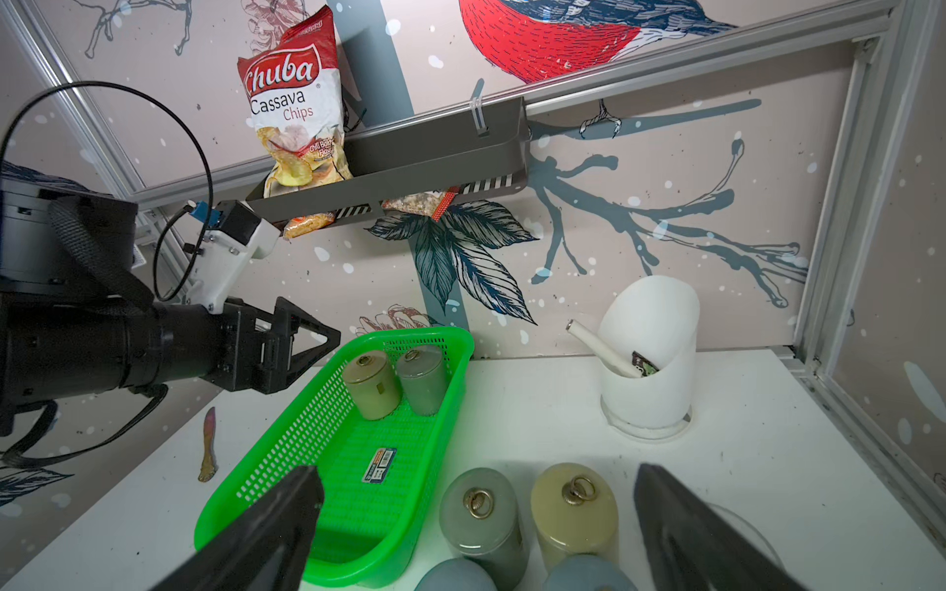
what depth is the bright green basket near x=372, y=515 at
Report lengths in cm. Number only.
43.4

Robot, how far forward along the approach axis is the grey-green canister near x=481, y=528 from your fingertips, in cm? Number only.
12.1

The bright green basket, relative to the gripper: left side or right side?
left

In the wrist camera image, what side-to-side and up-down translation aligns the tool tip with the grey-green canister near x=481, y=528, in cm?
right: 0.5 / down: 23.1

